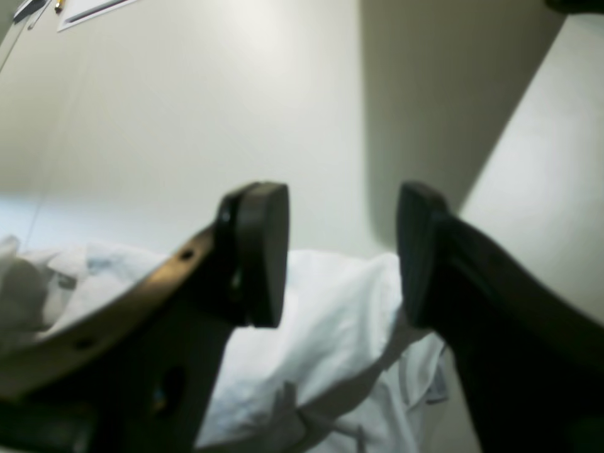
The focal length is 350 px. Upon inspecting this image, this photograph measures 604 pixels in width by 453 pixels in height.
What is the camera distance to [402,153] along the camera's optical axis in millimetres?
309

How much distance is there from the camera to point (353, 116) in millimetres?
346

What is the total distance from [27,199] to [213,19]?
35.8cm

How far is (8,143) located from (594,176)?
0.776 metres

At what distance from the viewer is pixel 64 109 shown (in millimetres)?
566

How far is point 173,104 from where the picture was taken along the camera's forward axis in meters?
0.466

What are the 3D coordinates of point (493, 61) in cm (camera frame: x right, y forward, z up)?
(18.0, 30.5, 15.5)

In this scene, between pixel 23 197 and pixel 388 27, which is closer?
pixel 388 27

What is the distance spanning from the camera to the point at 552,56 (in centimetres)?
28.3

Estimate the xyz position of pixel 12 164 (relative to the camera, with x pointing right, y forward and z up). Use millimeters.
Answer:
(-432, 566, 93)

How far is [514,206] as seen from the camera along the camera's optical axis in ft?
0.831

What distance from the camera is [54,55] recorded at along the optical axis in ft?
2.128

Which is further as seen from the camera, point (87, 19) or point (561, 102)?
point (87, 19)

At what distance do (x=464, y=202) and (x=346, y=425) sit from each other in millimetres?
188

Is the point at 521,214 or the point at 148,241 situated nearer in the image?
the point at 521,214

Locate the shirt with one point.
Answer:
(326, 328)

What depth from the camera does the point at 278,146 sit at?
1.215 feet

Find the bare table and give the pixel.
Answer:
[187,126]

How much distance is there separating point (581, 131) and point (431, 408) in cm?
24.2
